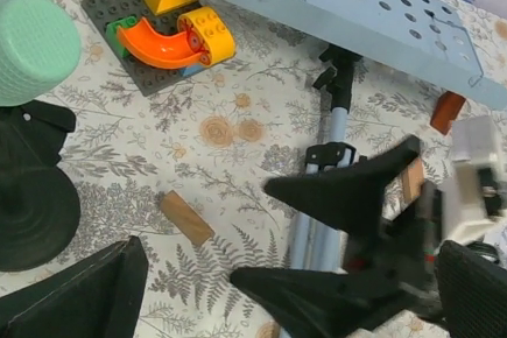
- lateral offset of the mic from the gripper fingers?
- Left by 0.113m.
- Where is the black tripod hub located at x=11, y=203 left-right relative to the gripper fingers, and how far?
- Left by 0.248m.
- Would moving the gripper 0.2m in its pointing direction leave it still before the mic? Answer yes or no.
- No.
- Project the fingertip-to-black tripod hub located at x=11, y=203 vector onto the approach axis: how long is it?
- 0.184m.
